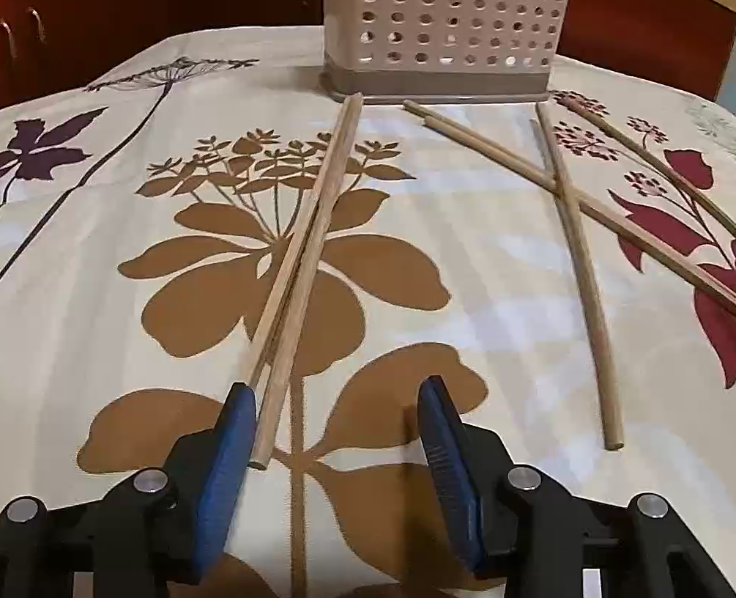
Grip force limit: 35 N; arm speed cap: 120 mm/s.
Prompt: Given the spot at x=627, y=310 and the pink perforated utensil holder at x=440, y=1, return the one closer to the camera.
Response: spot at x=627, y=310

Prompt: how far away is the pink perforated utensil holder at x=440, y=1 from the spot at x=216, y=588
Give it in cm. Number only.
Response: 31.7

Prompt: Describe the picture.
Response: A two-fingered gripper is held over a table with a floral cloth, where several thin wooden sticks lie in front of a pale container with holes.

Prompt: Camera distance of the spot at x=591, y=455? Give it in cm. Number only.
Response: 12.7

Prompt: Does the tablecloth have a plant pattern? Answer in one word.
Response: Yes

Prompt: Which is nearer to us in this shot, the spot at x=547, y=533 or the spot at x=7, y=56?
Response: spot at x=547, y=533

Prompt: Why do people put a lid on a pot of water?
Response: A lid traps heat so the water boils faster.

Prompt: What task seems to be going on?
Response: The gripper seems to be picking up thin wooden sticks from a table, perhaps to put them in the basket.

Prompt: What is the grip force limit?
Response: The grip force limit is 35 N.

